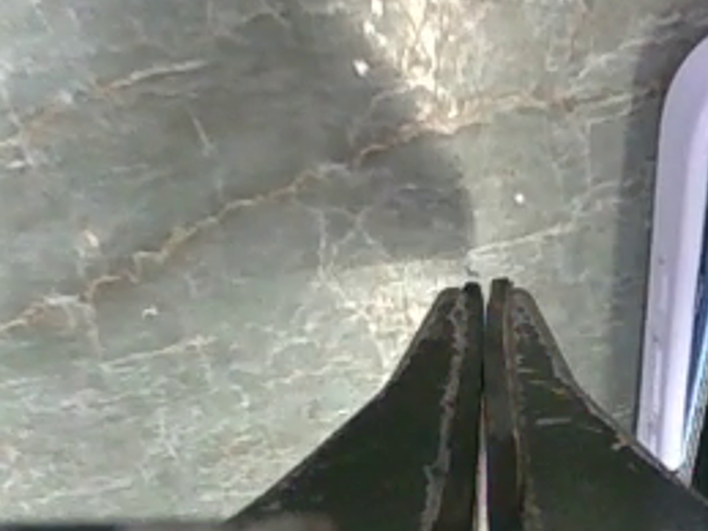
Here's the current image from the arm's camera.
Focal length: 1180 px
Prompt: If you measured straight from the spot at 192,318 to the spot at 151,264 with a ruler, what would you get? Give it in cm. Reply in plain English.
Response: Somewhere around 1 centimeter.

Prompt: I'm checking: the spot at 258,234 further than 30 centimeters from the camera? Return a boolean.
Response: false

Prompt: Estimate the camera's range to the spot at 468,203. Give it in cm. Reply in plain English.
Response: I'd say 16 centimeters.

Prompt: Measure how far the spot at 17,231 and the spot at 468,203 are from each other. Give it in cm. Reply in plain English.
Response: Close to 6 centimeters.

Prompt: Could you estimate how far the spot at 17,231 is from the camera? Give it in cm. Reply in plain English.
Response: It's roughly 15 centimeters from the lens.

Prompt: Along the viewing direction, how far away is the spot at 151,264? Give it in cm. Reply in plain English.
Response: The depth is 15 centimeters.

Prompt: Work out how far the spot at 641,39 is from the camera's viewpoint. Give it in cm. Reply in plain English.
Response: That's 15 centimeters.

